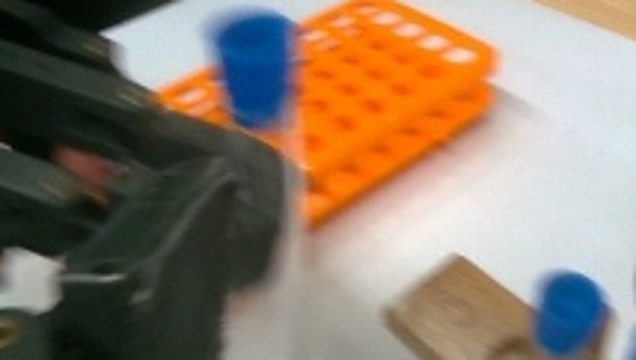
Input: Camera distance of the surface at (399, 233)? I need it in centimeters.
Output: 34.4cm
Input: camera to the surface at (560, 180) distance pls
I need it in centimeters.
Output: 35.3cm
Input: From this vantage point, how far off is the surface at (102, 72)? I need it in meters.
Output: 0.177m
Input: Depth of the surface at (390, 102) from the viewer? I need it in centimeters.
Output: 35.1cm
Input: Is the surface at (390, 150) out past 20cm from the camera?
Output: yes
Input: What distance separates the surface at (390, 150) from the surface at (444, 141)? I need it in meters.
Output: 0.049m
